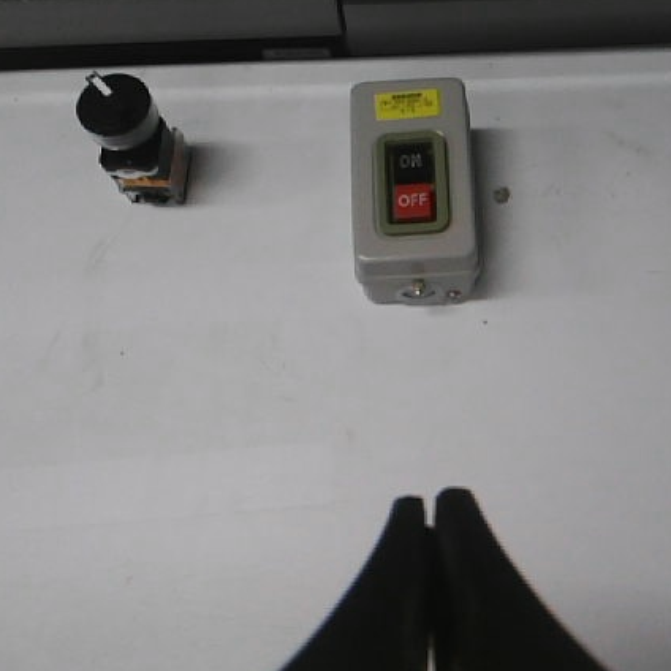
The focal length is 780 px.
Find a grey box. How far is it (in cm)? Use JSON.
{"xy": [410, 263], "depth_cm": 35.4}
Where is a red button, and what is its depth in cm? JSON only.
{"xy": [410, 200], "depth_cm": 35.8}
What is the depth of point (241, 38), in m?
0.449
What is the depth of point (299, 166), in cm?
42.7
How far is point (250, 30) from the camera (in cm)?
44.2
